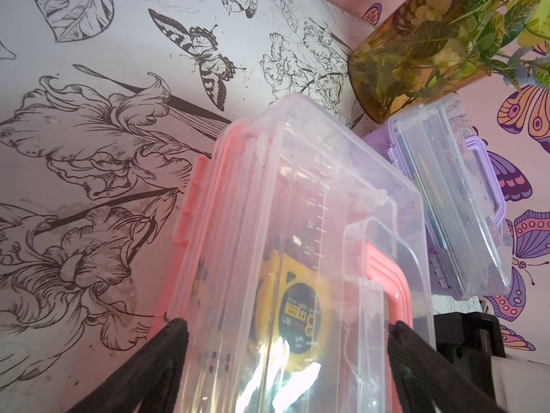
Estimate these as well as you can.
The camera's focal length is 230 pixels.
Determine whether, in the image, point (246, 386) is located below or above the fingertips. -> Below.
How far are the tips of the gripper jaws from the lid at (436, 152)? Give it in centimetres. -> About 30.0 centimetres.
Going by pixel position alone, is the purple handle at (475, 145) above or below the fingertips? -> Above.
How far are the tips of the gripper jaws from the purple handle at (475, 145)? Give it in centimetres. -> About 37.4 centimetres.
